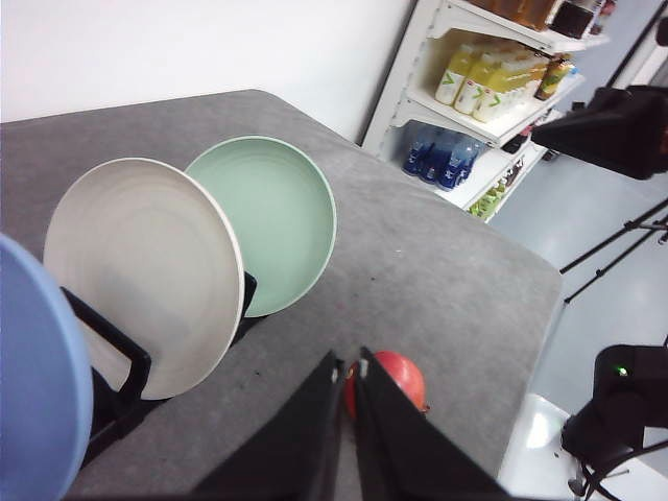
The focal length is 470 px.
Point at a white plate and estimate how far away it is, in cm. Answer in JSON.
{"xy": [142, 244], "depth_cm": 42.9}
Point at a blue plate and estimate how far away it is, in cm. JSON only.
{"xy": [45, 365], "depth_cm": 28.3}
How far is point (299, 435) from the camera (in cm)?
8.3
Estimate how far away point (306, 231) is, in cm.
53.0
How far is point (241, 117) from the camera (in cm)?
97.4
